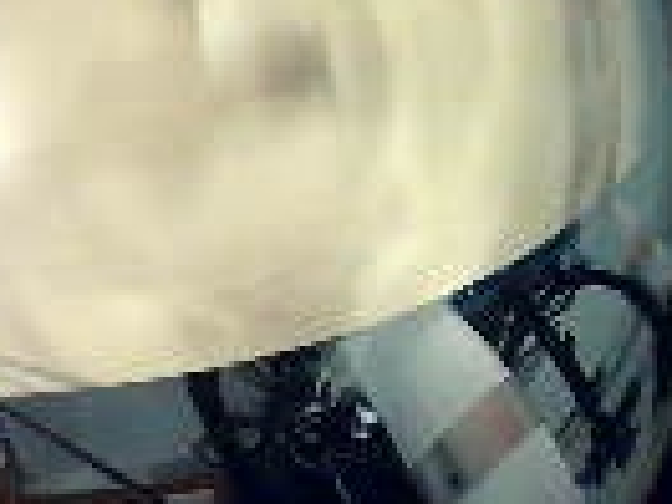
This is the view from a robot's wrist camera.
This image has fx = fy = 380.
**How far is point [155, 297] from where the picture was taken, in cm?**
The distance between the lens and point [155, 297] is 17.4 centimeters.

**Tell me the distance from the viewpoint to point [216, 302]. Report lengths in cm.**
Looking through the camera, point [216, 302] is about 19.7 centimeters away.

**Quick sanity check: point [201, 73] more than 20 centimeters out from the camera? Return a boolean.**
False

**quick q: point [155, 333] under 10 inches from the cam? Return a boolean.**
True

